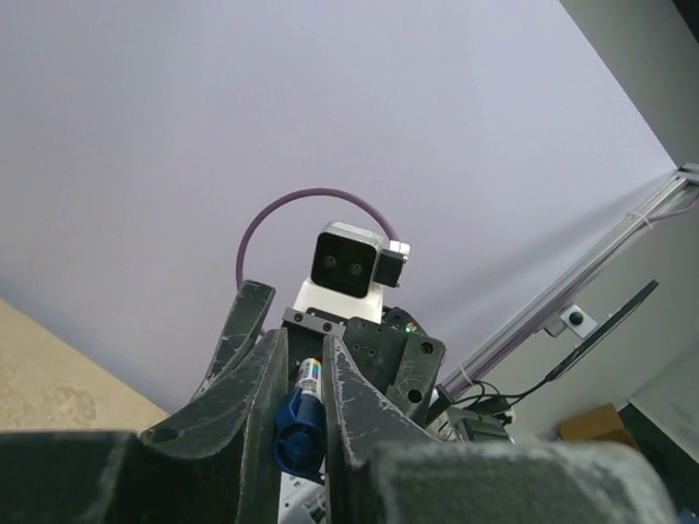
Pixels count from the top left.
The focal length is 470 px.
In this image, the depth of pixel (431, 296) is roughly 83 centimetres.
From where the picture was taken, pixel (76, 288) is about 76 centimetres away.
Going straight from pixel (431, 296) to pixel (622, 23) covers 222 centimetres.
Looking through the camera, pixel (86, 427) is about 68 centimetres away.
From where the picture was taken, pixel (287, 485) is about 58 centimetres away.
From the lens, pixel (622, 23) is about 229 centimetres away.
